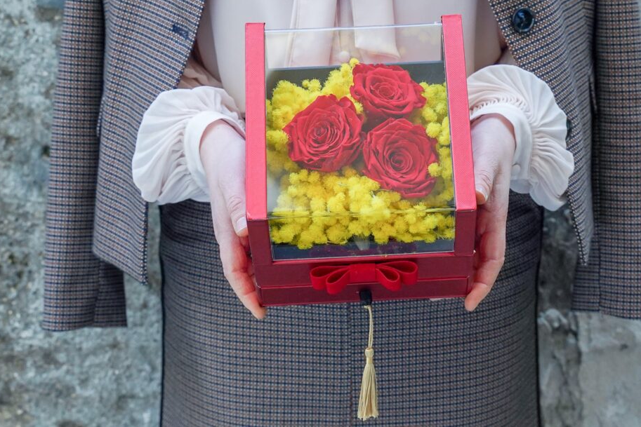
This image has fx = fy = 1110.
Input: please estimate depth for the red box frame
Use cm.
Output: 81.9 centimeters.
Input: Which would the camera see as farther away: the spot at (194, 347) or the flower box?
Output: The spot at (194, 347).
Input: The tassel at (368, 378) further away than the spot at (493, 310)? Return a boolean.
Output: False
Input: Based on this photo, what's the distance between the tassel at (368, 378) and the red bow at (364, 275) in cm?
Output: 10.8 centimeters.
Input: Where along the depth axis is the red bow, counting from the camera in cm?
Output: 81.4 centimeters.
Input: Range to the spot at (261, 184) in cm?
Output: 78.7 centimeters.
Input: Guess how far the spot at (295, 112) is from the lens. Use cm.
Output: 80.6 centimeters.
